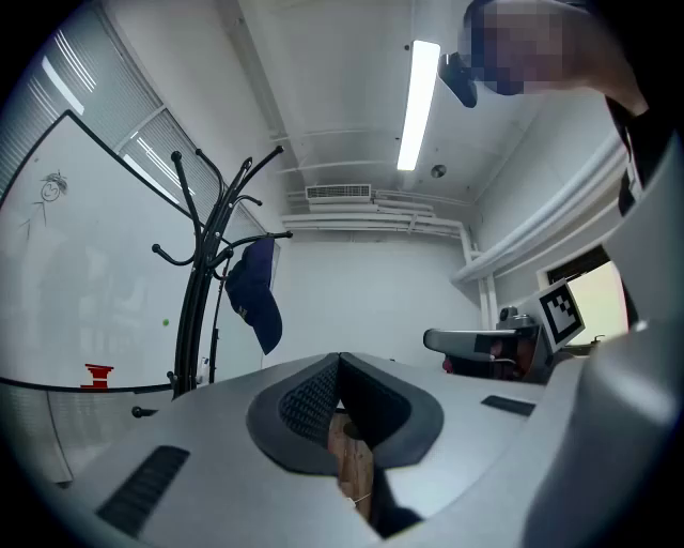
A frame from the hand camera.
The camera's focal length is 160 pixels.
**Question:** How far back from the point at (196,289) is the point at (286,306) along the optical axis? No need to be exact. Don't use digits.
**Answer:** two hundred twelve centimetres

